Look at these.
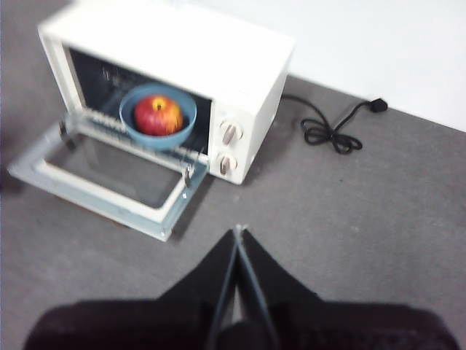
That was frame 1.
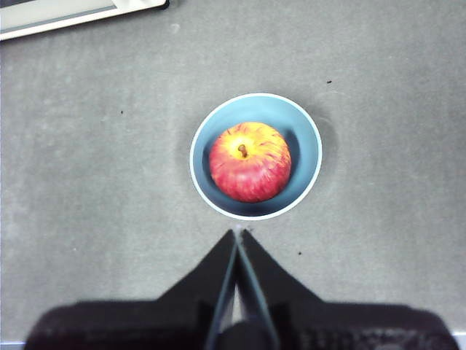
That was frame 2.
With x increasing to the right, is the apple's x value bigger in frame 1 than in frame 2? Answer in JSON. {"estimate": "no"}
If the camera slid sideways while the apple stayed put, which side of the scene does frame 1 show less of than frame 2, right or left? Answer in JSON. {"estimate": "left"}
